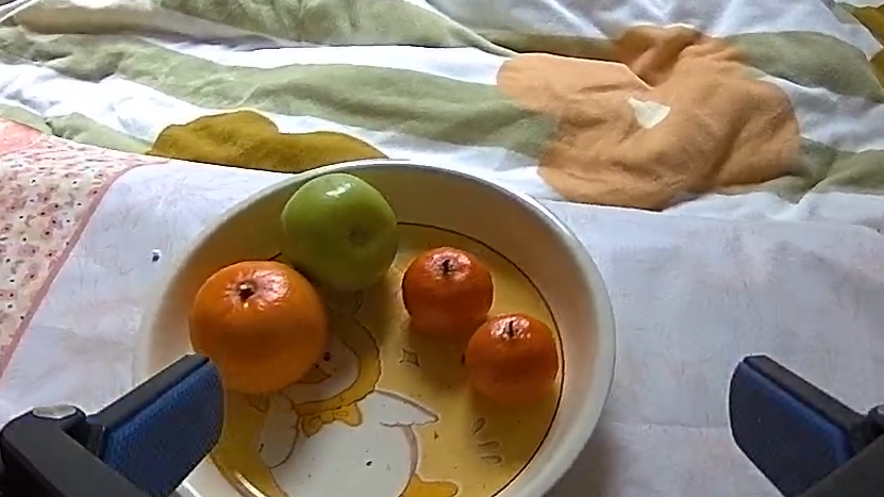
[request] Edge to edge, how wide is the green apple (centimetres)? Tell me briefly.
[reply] The green apple: about 5.3 cm.
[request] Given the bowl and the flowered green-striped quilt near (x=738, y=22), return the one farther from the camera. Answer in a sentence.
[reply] It's the flowered green-striped quilt.
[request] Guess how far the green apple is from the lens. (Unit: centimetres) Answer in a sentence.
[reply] The depth is 34.1 cm.
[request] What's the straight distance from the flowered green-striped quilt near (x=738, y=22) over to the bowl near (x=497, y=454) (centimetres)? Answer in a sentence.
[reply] I get 60.8 cm.
